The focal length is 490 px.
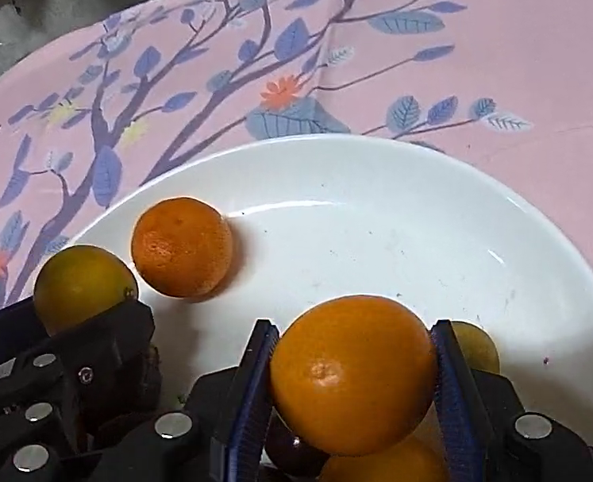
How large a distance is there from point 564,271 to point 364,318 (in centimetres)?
7.7

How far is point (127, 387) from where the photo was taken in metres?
0.17

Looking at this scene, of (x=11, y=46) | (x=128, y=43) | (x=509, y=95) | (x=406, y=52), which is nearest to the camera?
(x=509, y=95)

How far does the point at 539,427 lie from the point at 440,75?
220mm

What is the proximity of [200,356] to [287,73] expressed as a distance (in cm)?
18.4

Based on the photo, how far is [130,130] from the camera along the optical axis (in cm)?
32.3

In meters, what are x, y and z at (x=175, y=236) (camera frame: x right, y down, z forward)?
(-0.050, -0.002, 0.196)

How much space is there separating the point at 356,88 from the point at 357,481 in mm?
210

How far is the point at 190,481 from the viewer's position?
7.3 cm

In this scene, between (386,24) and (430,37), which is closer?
(430,37)

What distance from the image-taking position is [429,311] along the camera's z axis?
17.0cm

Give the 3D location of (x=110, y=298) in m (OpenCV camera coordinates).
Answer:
(-0.066, 0.021, 0.164)

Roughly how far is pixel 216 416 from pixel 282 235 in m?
0.13

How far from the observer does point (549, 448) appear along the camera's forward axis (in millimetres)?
68

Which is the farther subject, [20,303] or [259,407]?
[20,303]

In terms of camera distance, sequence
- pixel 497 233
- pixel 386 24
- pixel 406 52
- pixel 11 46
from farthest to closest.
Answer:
pixel 11 46 > pixel 386 24 > pixel 406 52 > pixel 497 233

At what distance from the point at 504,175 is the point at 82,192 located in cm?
25.9

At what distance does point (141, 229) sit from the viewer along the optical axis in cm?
20.0

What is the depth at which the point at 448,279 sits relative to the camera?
171 mm

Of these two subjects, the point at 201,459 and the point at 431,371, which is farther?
the point at 431,371

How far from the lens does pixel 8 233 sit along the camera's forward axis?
0.31 meters

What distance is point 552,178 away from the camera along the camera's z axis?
0.19 meters

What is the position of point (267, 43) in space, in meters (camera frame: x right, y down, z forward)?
(-0.022, -0.138, 0.325)
